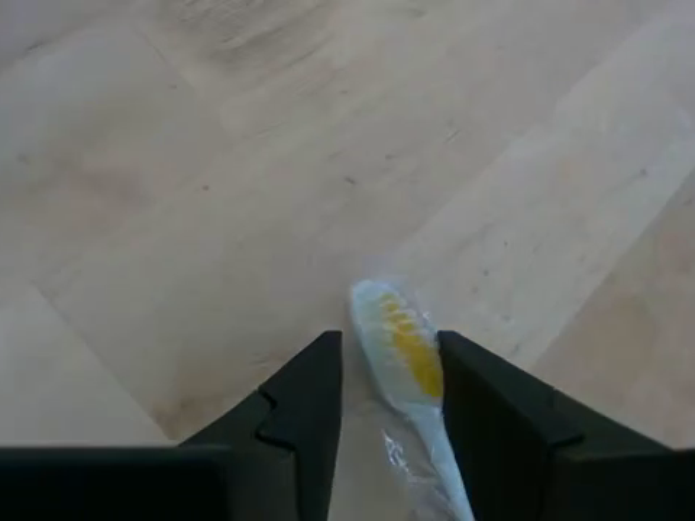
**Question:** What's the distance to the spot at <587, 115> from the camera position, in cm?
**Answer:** 14.2 cm

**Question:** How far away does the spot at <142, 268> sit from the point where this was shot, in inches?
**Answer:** 4.0 in

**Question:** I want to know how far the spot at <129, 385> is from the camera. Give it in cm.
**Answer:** 9.7 cm

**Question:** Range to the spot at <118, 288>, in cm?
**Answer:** 10.0 cm

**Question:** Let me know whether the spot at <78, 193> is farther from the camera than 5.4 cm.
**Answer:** yes

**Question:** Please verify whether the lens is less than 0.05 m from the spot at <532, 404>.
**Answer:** no

